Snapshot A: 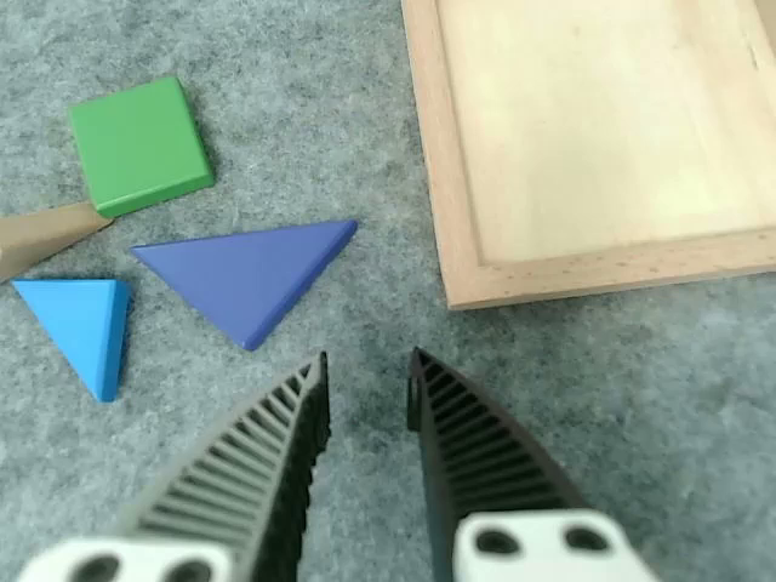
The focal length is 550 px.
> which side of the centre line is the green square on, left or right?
left
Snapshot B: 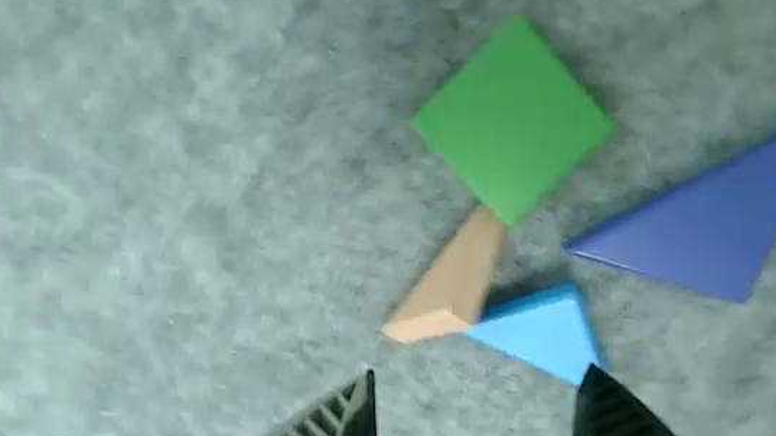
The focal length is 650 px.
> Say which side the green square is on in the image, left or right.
right
